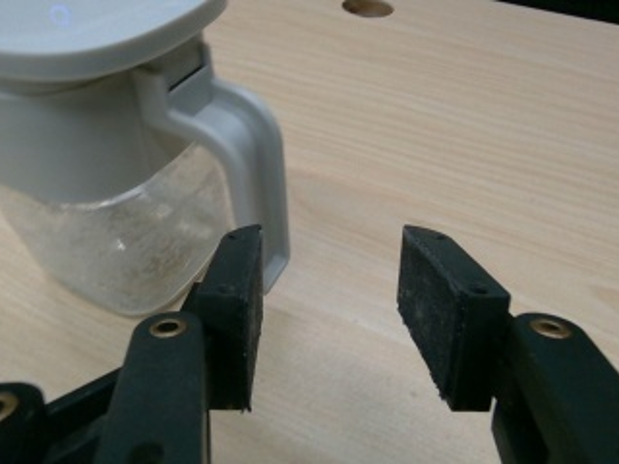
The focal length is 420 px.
Which is nearer in depth, the surface at <146, 352> or the surface at <571, 198>? Answer: surface at <146, 352>
Compare the depth of the surface at <347, 99> and the surface at <24, 72>; which is closer to the camera? Answer: surface at <24, 72>
What's the distance to the surface at <594, 47> from the camera position? I need it in meters. Digits only. Answer: 0.367
How much distance separates the camera from the surface at <538, 256>? I need it in meters. Digits only. Answer: 0.208
Measure the surface at <337, 331> to the surface at <571, 198>, straight line. I need it in meters. Digits only. Answer: 0.160
Give me the direct distance from the surface at <594, 47> to the surface at <24, 72>. I need it in meters. Digits only. Answer: 0.433
Can you tell how far the surface at <337, 331> is from the camera? I need it in meters. Digits only. Answer: 0.173
